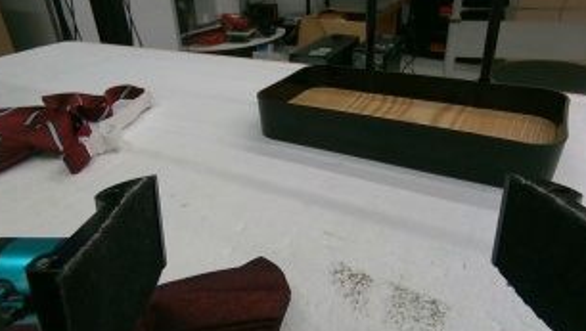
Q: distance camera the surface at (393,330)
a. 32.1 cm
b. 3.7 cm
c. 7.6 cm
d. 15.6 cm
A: d
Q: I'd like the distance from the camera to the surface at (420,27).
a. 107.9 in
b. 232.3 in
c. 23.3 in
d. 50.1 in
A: a
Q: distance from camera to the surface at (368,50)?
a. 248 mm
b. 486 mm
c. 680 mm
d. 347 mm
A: d
